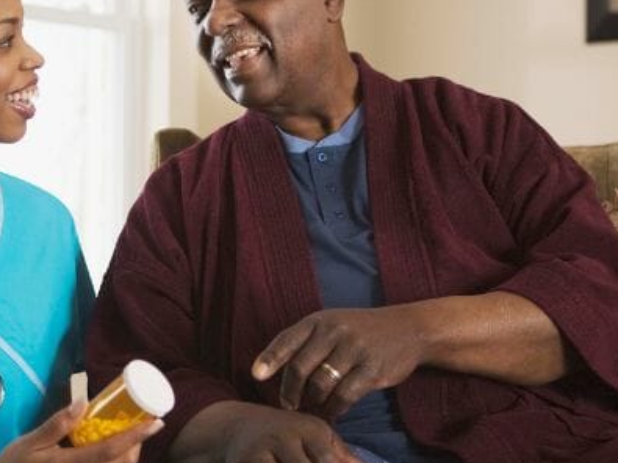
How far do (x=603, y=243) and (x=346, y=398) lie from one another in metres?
0.43

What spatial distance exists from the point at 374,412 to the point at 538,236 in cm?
31

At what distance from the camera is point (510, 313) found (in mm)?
1806

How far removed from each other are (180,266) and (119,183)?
2.79 m

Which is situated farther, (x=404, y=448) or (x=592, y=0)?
(x=592, y=0)

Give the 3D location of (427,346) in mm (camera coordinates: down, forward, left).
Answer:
(127, 1755, -130)

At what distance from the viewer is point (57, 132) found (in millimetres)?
4524

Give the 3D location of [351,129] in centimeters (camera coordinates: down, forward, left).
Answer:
(-14, 213, -6)

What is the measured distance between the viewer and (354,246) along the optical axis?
6.58 feet

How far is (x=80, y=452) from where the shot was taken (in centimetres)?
134

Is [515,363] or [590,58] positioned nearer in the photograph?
[515,363]

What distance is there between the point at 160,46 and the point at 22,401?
121 inches

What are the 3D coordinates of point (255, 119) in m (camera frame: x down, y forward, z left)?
(-0.15, 2.16, 0.07)

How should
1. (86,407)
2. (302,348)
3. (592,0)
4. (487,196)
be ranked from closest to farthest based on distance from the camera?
1. (86,407)
2. (302,348)
3. (487,196)
4. (592,0)

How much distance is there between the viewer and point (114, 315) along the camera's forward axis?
75.3 inches

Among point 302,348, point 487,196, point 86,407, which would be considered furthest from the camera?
point 487,196

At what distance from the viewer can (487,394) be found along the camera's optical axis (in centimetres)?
185

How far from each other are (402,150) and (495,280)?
0.23 m

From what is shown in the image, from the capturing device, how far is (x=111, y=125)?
187 inches

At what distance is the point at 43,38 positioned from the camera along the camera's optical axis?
4.46m

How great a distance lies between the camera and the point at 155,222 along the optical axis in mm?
2018

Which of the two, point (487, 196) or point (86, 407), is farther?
point (487, 196)

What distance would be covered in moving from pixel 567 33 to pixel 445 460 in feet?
10.6
